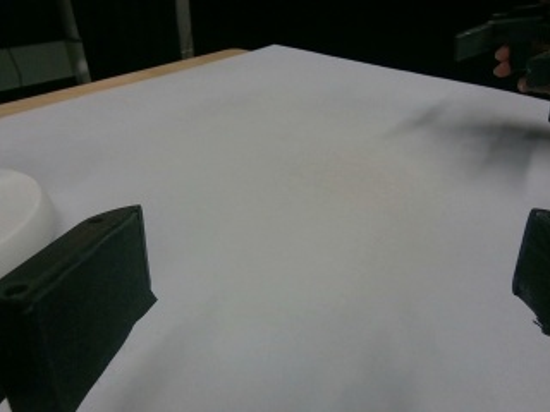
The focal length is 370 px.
Can you tell how far the surface at (243, 141) is from the camera, in inches?

14.3

Of the surface at (458, 260) and the surface at (9, 153), which one is farther from the camera?

surface at (9, 153)

How far away does the surface at (183, 344) sit from the point where this was shot, in inches?

7.1

Would you say the surface at (344, 280) sits under 4 in away from the camera? (Y/N)

N

Estimate the camera's range to the surface at (341, 373). (in inches)

6.6

camera to the surface at (287, 224) distance pls
(in inches)

10.2

